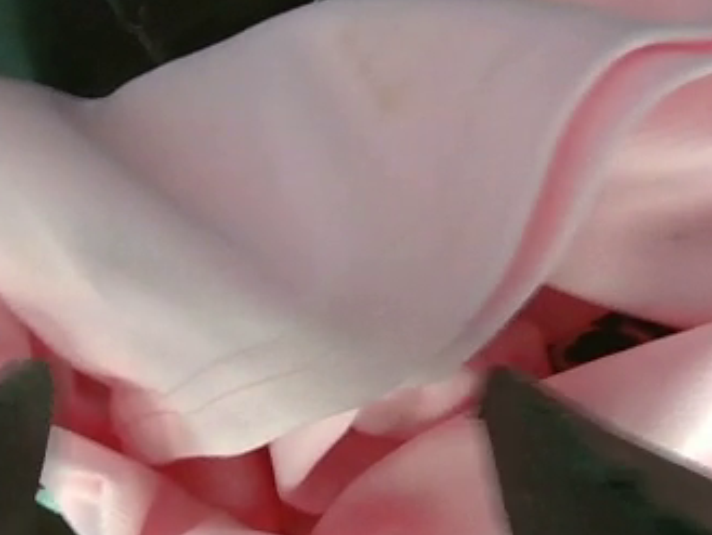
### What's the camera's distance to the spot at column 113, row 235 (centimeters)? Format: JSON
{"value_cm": 14.4}

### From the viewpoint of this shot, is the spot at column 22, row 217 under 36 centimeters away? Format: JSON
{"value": true}

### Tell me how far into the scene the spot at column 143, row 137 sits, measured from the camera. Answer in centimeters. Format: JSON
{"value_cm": 15.4}

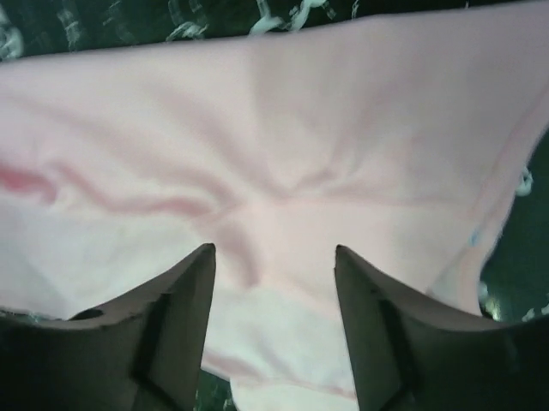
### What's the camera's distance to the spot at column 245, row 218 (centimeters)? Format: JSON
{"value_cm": 24.3}

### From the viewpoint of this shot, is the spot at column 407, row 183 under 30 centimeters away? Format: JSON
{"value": true}

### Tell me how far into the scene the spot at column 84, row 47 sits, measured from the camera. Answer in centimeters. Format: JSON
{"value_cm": 21.0}

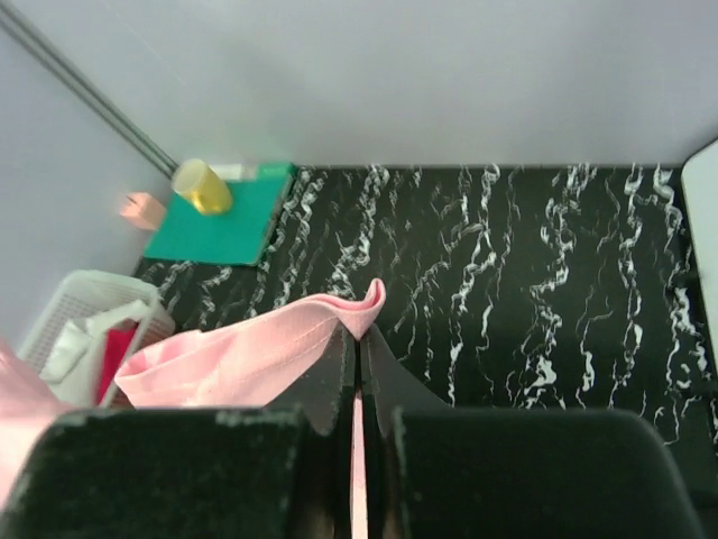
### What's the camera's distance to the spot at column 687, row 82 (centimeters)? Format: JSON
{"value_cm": 54.9}

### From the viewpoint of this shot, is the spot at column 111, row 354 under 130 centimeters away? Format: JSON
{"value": true}

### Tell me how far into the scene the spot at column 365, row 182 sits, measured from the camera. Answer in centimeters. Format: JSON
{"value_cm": 85.3}

